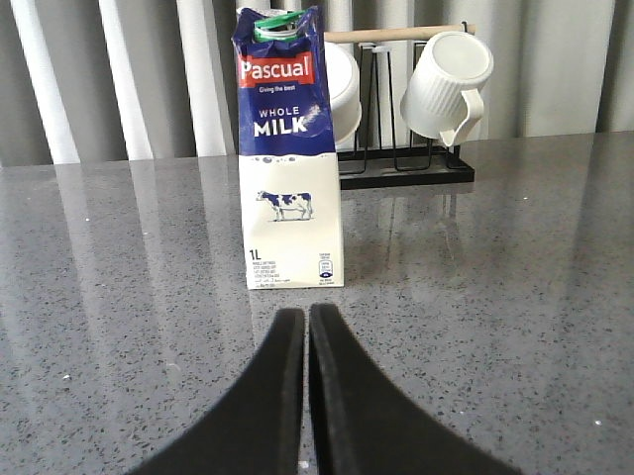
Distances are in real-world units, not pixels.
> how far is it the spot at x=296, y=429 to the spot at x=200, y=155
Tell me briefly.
About 727 mm.
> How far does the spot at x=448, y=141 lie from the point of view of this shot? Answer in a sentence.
That's 562 mm.
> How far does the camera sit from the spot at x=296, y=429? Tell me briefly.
76 mm or so.
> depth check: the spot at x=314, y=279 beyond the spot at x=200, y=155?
No
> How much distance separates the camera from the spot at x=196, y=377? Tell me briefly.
About 287 mm from the camera.
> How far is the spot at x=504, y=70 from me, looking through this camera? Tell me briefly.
Somewhere near 745 mm.
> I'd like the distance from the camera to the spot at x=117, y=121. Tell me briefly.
Looks like 777 mm.
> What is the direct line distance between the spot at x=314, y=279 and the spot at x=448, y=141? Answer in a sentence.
I get 283 mm.
